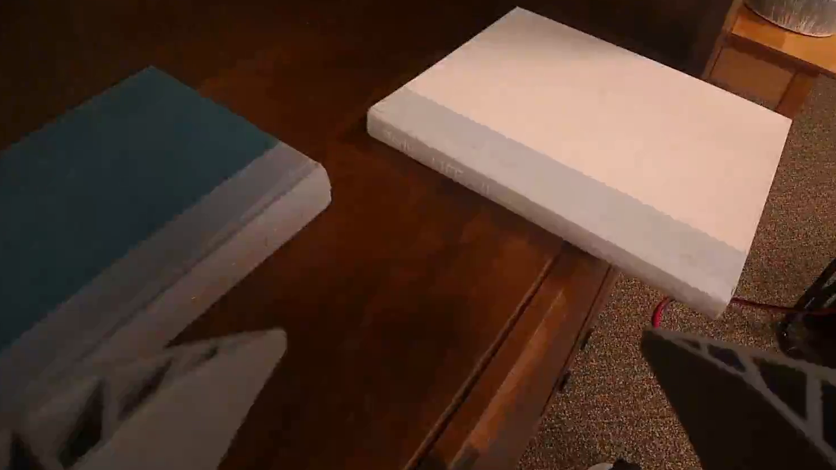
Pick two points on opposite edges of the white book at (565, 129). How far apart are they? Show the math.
Actual span ≈ 23.6 cm
Endpoints: (432, 66), (758, 221)
Apparent span = √((758 - 432)² + (221 - 66)²) = 361 px
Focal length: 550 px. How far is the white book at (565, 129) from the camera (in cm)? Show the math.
Distance from the camera = focal length × actual span / apparent span = 550 × 23.6 / 361 = 36.0 cm
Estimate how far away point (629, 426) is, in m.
1.008
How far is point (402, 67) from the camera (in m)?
0.423
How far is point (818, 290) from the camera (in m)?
1.051
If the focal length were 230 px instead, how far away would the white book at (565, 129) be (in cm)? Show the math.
Distance from the camera = focal length × actual span / apparent span = 230 × 23.6 / 361 = 15.0 cm
